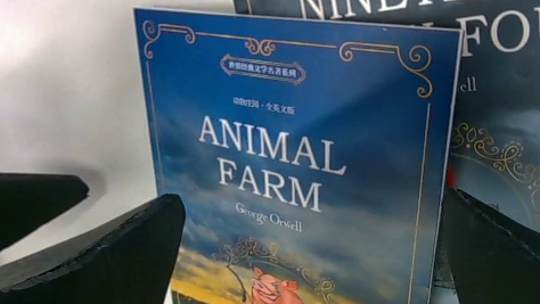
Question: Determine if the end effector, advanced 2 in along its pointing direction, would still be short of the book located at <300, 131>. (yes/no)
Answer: No

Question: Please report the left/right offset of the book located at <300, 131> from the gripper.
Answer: Left 0.2 in

